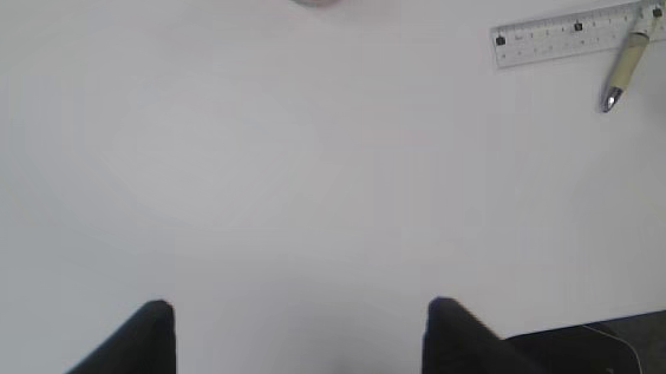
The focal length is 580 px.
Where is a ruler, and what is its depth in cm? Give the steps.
Pixel: (601, 30)
Edge pixels: (577, 13), (584, 54)
Span in pixels = √((584 - 577)² + (54 - 13)²) = 42 px
Real span ≈ 2.8 cm
Depth = focal length × real span / span in pixels = 580 × 2.8 / 42 = 38.7 cm
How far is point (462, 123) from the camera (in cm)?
38.5
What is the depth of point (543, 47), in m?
0.388
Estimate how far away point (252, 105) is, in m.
0.387
